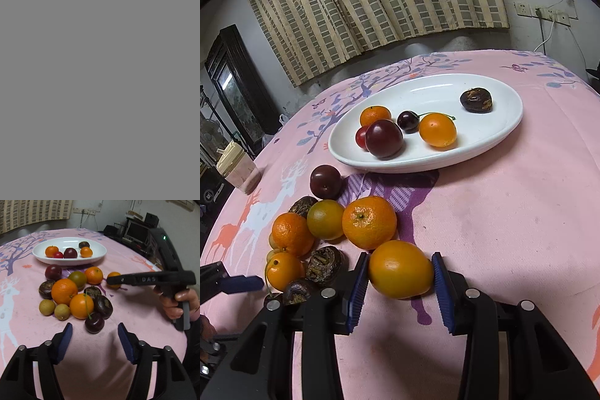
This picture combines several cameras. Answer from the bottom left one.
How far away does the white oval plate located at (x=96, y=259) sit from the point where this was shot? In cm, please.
23.9
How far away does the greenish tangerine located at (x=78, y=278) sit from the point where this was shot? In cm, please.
17.1
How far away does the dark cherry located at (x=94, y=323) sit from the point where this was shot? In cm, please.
12.5
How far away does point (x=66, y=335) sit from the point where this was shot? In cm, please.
9.4
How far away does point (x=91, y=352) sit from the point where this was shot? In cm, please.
11.8
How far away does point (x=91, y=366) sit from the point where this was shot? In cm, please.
10.4
